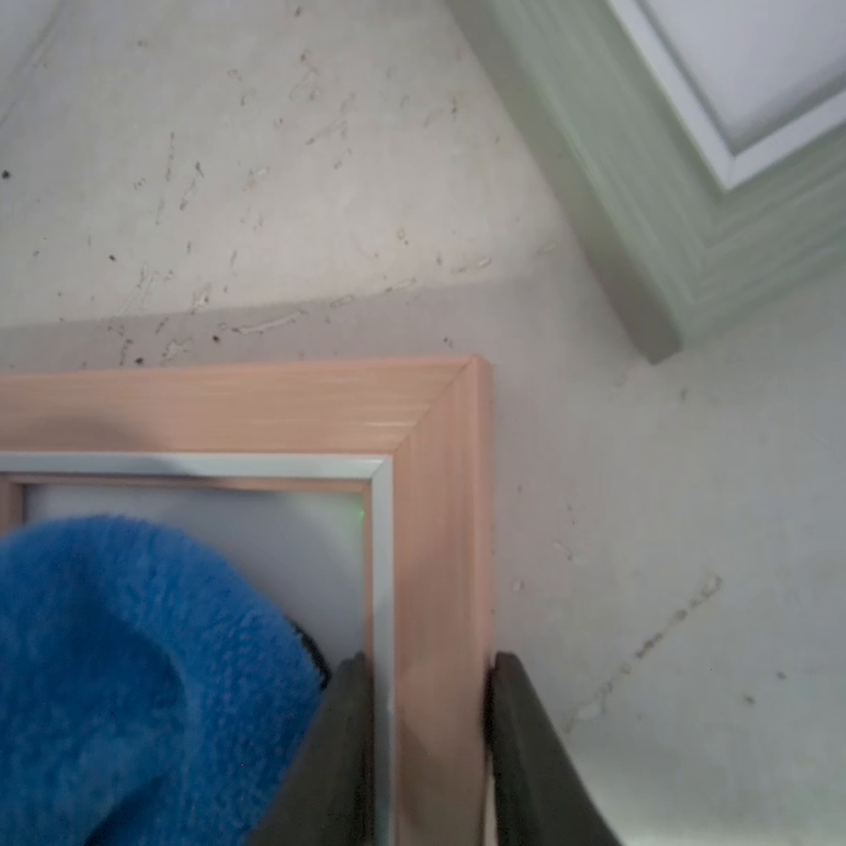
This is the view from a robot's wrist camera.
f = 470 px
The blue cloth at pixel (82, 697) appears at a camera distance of 86 millimeters.
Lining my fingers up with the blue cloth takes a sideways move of 63 millimeters to the left.
